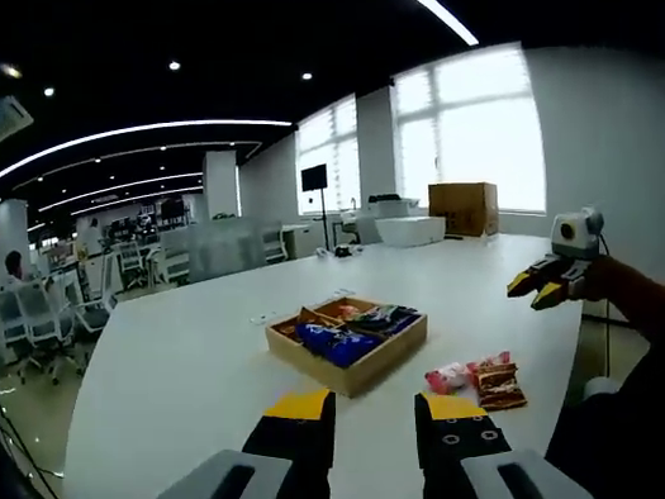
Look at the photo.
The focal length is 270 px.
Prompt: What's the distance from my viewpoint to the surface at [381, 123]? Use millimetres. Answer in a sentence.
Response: The surface at [381, 123] has a depth from the camera of 3036 mm.

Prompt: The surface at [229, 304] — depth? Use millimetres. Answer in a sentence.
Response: Looking through the camera, the surface at [229, 304] is about 719 mm away.

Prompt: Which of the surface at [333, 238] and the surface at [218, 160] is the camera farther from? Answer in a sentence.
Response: From the camera's viewpoint, the farther of the surface at [333, 238] and the surface at [218, 160] is the surface at [218, 160].

